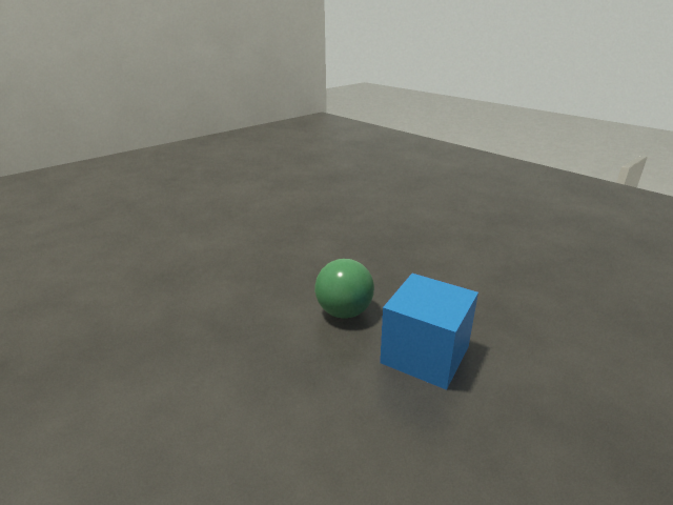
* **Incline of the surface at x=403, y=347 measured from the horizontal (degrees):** 90
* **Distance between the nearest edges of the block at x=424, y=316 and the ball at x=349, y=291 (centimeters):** 2.5
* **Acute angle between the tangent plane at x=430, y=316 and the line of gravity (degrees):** 90
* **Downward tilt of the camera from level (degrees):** 30
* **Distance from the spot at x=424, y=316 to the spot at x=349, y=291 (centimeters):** 6.2
